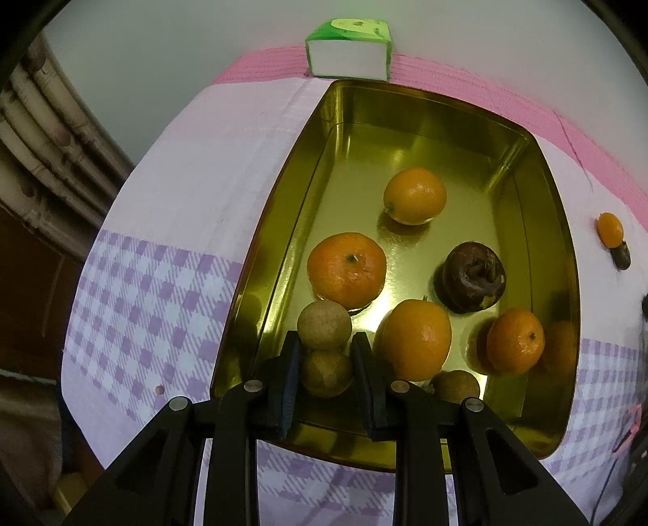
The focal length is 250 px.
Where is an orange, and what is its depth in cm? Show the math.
Pixel: (346, 269)
Edge pixels: (311, 252), (383, 285)
Span in pixels = √((383 - 311)² + (285 - 252)²) = 79 px
Physical span ≈ 3.9 cm
Distance = focal length × physical span / span in pixels = 250 × 3.9 / 79 = 12.3 cm
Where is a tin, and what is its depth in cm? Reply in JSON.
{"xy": [523, 170], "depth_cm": 15.0}
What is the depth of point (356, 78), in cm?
23.2
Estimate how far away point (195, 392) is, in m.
0.127
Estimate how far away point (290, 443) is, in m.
0.078
